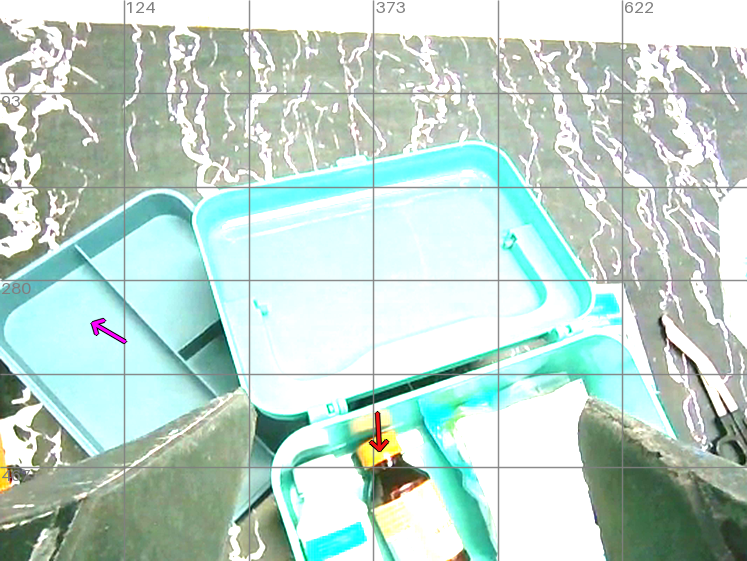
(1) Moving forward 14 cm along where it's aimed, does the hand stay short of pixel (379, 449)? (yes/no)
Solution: No.
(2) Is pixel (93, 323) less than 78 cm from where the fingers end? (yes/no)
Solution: Yes.
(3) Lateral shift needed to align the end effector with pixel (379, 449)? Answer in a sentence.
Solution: The left/right gap between the gripper fingers and pixel (379, 449) measures 2.5 cm to the left.
